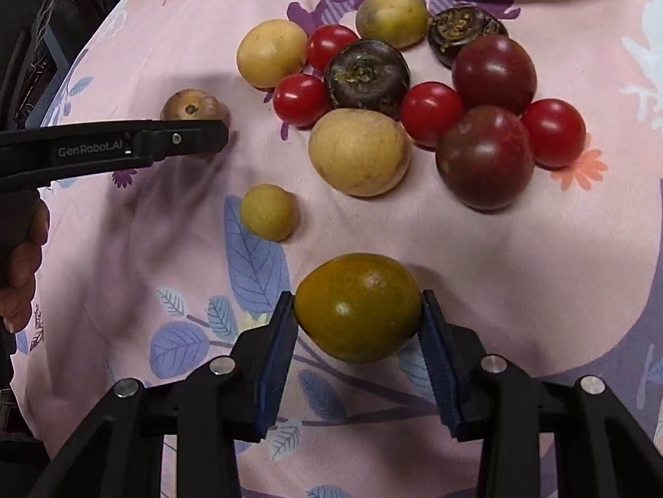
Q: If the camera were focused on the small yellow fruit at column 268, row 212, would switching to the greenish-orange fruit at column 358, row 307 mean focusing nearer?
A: Yes.
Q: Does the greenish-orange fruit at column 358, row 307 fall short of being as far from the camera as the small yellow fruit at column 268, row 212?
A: Yes.
